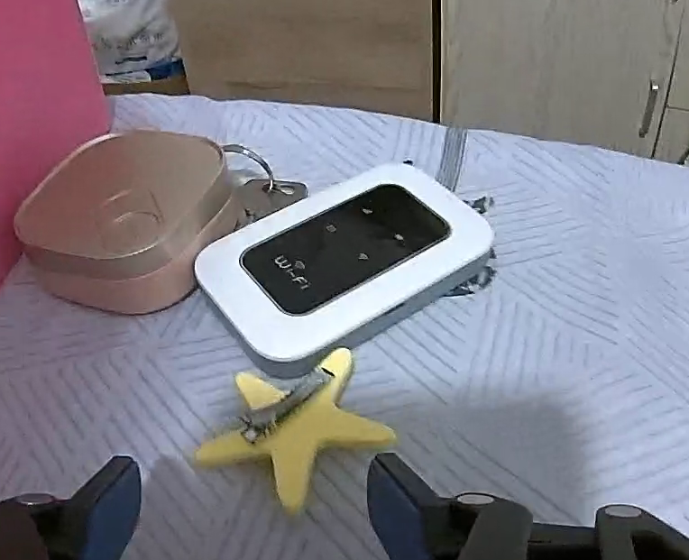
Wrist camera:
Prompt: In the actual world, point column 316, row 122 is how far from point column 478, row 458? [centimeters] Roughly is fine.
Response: 18 cm

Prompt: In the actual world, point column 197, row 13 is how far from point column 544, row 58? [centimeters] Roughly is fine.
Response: 58 cm

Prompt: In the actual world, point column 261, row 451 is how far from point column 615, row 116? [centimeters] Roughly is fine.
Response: 102 cm

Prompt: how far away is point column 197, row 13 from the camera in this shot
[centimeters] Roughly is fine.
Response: 108 cm

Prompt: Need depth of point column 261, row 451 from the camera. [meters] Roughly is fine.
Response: 0.18 m

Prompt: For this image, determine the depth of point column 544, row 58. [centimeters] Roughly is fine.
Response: 99 cm

